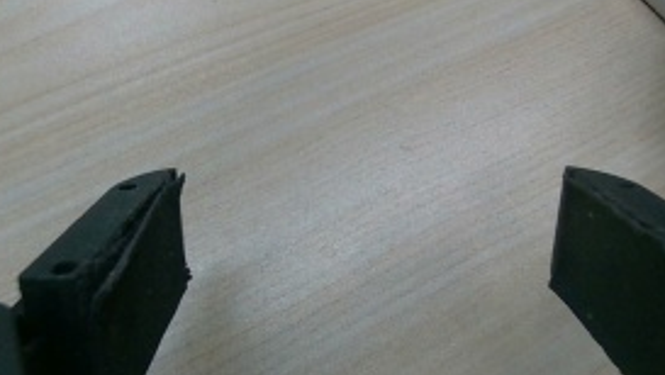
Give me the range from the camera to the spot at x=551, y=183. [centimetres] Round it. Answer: Roughly 13 cm
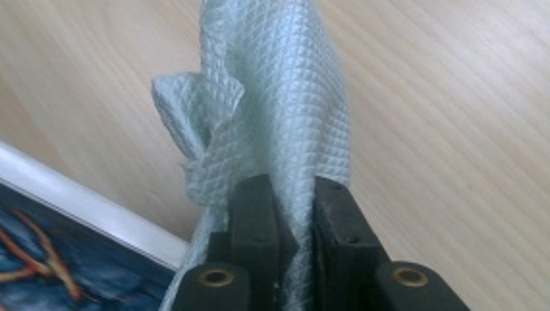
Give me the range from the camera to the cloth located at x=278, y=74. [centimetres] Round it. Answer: Roughly 10 cm
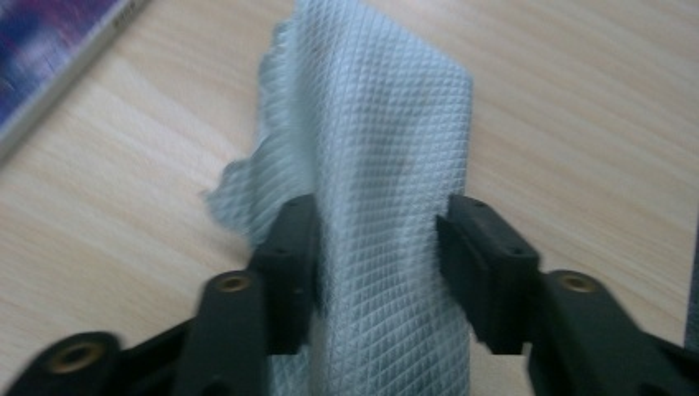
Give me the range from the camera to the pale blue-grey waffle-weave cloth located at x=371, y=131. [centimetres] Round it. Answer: Roughly 9 cm
